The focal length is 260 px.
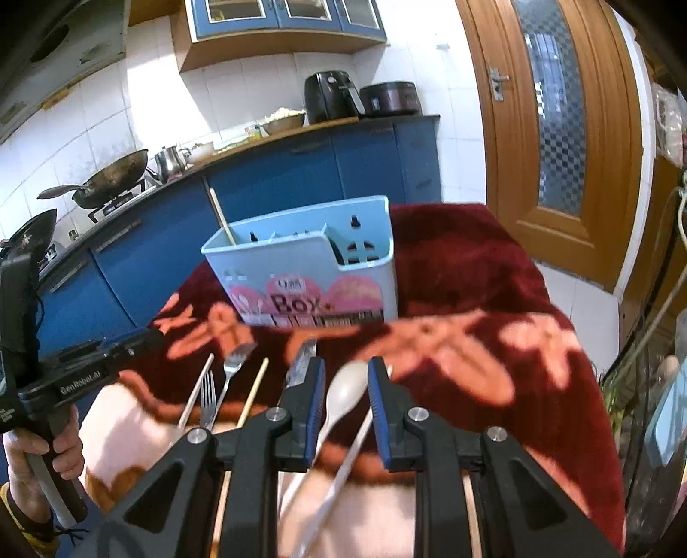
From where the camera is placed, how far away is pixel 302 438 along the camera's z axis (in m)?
0.07

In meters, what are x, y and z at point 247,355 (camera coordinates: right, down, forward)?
(-0.098, 0.058, 0.251)

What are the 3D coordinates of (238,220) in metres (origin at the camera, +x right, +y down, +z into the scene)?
(-0.316, -0.231, 0.716)

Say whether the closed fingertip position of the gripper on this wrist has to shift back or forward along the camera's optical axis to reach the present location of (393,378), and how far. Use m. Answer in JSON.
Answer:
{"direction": "forward", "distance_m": 0.072}

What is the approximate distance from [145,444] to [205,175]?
66.6 cm

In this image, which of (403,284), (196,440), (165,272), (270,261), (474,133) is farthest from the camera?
(474,133)

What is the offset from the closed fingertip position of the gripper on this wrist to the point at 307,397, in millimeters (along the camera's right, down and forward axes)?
(-14, -1, -40)

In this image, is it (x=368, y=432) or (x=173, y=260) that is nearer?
(x=368, y=432)

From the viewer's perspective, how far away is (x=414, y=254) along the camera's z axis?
34.4cm

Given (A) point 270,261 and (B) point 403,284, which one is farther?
(B) point 403,284

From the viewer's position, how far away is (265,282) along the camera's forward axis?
0.25 meters

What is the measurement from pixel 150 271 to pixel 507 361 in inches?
30.84

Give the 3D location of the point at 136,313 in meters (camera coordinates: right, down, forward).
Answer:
(-0.591, 0.045, 0.576)

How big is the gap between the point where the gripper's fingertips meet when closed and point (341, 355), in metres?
0.10

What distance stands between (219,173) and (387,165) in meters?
0.73

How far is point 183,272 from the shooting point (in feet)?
2.13

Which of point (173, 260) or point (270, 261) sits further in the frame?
point (173, 260)

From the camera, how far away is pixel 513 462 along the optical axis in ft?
0.17

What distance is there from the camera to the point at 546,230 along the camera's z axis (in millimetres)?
1038

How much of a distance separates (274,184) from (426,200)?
3.022 feet

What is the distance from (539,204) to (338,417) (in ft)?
4.70

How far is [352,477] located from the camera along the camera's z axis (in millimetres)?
143

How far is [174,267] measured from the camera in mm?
625

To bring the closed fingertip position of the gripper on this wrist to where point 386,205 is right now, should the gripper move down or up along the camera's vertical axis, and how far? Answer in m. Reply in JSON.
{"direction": "up", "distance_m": 0.119}

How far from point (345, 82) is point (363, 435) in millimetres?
1315

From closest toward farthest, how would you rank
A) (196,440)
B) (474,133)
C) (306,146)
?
1. (196,440)
2. (306,146)
3. (474,133)

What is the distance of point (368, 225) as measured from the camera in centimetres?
25.6
